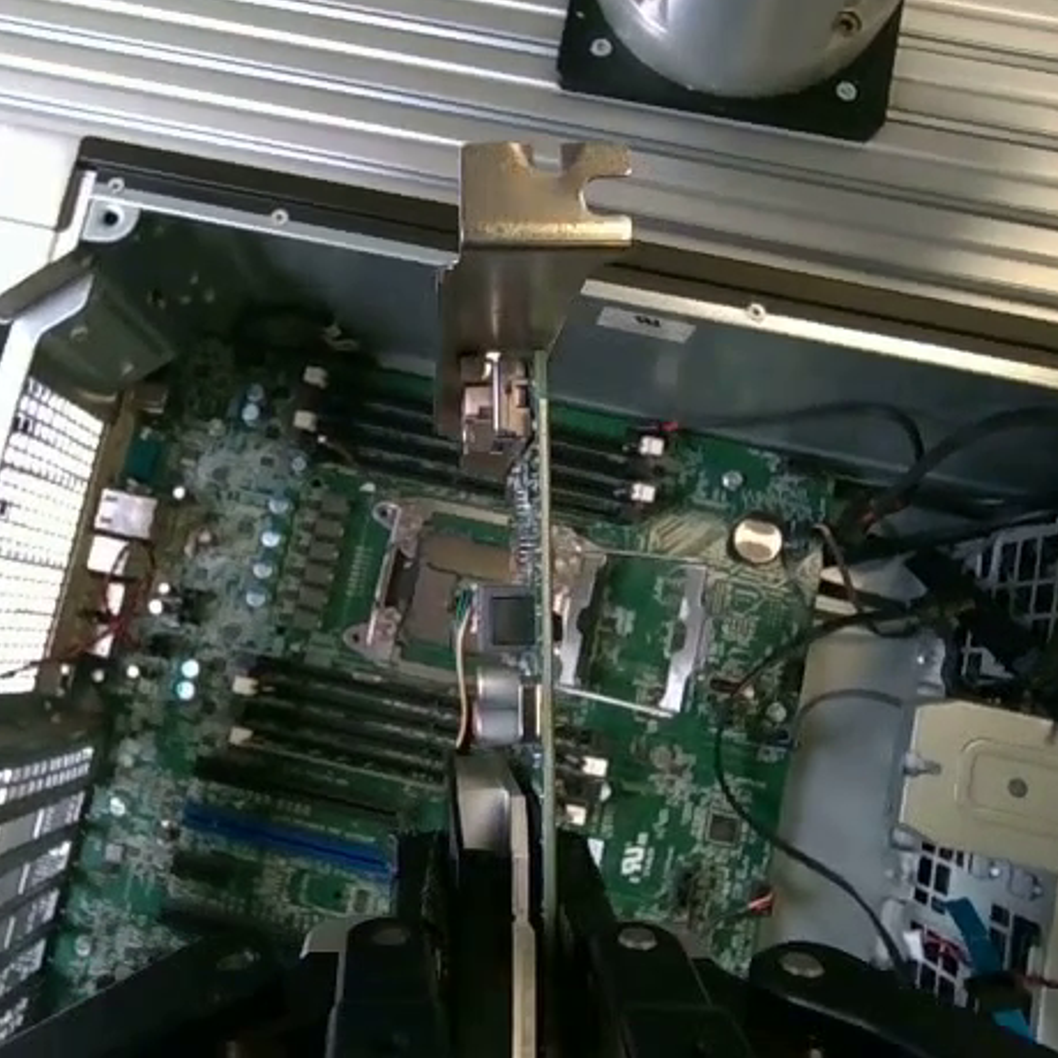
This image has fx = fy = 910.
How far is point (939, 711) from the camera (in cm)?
30.0
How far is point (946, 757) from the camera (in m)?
0.30
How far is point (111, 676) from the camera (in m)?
0.40
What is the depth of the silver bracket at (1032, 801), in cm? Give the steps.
Physical size ≈ 4.7 cm
Edges: (1018, 864), (1051, 724)
Size in pixels = √((1051 − 1018)² + (864 − 724)²) = 144 px
Depth = focal length × physical size / size in pixels = 910 × 4.7 / 144 = 29.7 cm
